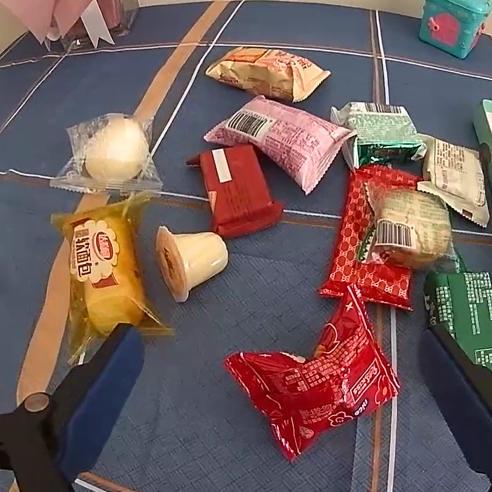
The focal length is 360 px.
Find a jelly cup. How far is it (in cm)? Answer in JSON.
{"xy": [192, 257], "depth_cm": 20.6}
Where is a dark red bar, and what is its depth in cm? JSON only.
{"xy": [238, 190], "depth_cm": 24.0}
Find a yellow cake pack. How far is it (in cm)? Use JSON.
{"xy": [101, 271], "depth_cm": 18.1}
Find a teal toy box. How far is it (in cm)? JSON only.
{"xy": [451, 18], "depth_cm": 34.5}
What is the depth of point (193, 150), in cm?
29.2
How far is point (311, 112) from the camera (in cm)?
31.3
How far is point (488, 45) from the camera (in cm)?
41.2
